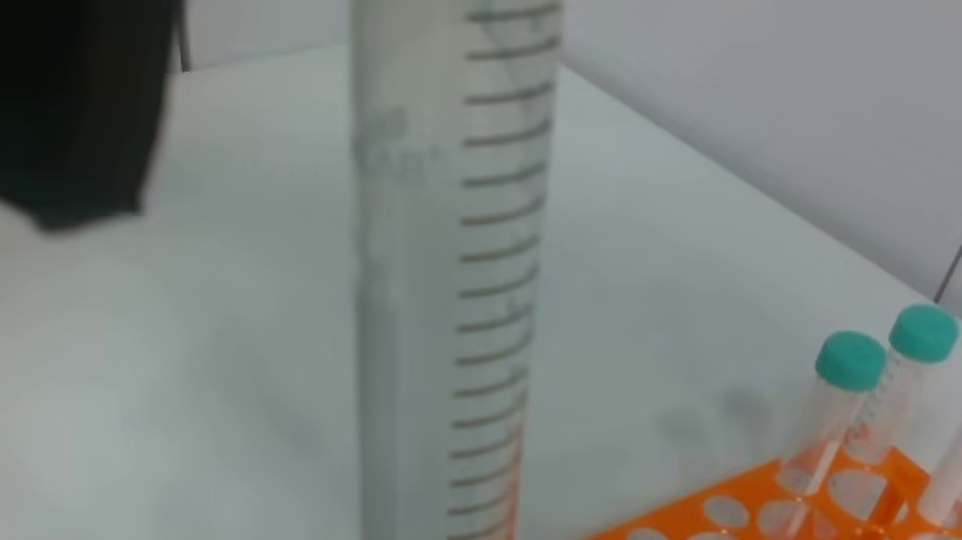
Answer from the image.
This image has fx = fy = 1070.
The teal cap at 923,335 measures 0.02 m across.
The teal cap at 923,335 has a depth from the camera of 0.38 m.
